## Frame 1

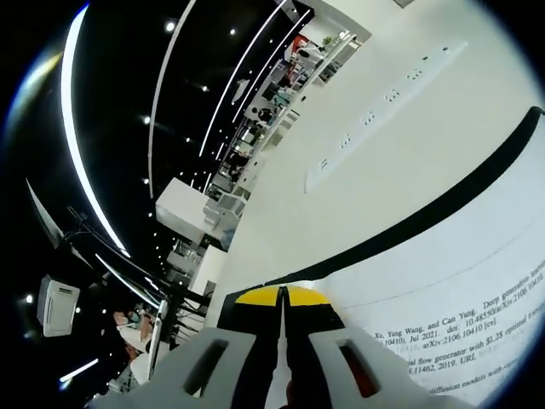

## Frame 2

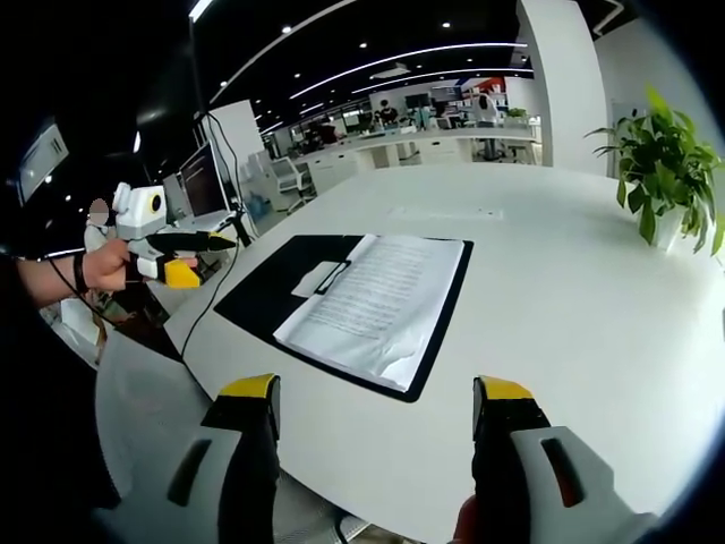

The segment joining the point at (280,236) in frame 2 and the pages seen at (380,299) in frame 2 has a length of 49.2 cm.
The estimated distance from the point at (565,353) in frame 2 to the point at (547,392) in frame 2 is 5.9 cm.
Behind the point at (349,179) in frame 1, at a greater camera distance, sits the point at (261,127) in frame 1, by 486.7 cm.
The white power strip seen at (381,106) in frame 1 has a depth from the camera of 15.1 cm.
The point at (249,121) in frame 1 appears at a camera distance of 511.4 cm.
